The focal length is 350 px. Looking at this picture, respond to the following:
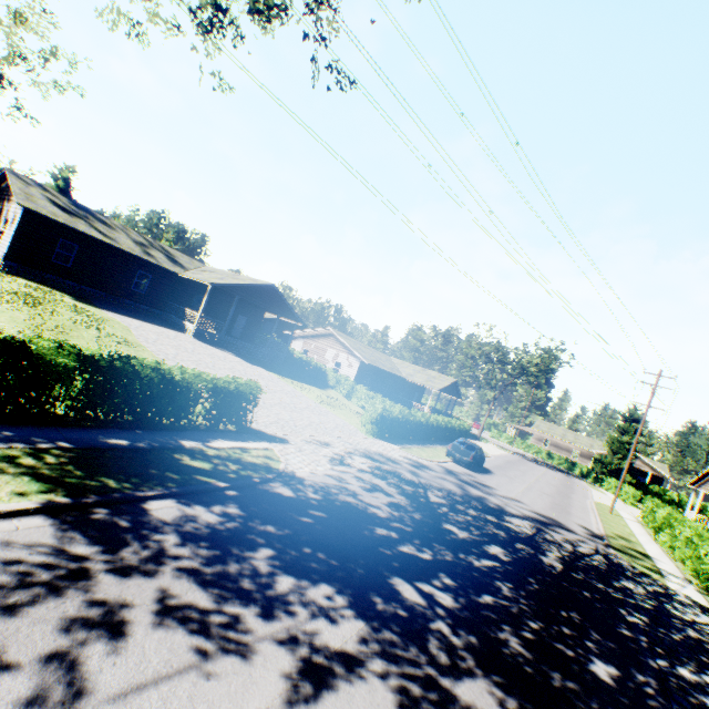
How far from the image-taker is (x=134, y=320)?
931 inches

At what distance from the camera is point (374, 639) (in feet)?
18.2

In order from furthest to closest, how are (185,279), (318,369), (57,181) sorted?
(57,181) → (318,369) → (185,279)

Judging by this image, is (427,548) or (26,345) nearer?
(26,345)

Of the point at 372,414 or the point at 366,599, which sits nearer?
the point at 366,599

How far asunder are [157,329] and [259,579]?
888 inches

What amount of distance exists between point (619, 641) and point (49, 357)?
1472 centimetres

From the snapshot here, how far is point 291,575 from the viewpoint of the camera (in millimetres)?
6309

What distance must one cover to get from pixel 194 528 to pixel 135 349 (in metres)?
13.9

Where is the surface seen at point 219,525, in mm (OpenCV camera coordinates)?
(-2653, 3374, 6988)

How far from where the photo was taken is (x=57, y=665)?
358 cm

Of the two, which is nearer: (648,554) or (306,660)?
(306,660)

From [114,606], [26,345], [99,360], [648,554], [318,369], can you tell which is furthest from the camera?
[318,369]

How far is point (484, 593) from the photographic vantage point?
324 inches

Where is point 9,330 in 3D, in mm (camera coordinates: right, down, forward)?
(-12556, -867, 12898)

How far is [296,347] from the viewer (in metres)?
42.7

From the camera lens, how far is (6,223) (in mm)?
23094

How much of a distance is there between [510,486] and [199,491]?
21212 mm

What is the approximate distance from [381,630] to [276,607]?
180 centimetres

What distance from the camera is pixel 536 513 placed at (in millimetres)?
18438

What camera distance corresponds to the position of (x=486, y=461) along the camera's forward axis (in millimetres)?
31406

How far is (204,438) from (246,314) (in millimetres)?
26843

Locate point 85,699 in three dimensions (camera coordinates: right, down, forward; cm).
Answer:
(-257, 330, 339)
